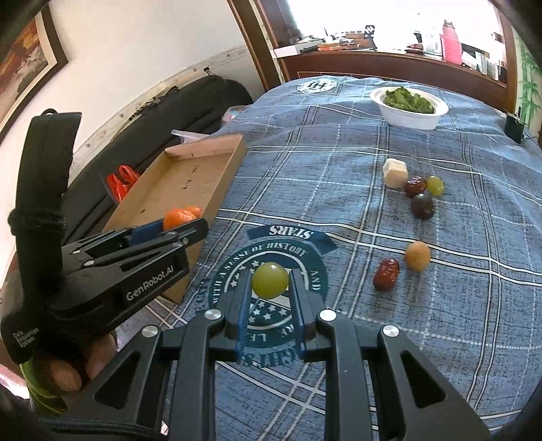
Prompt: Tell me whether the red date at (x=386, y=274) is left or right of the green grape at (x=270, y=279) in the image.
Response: right

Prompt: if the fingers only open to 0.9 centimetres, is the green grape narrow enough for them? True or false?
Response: False

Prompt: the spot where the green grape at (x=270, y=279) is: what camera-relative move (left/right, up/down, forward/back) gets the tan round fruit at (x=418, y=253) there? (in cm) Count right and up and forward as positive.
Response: (-12.6, -0.6, -2.7)

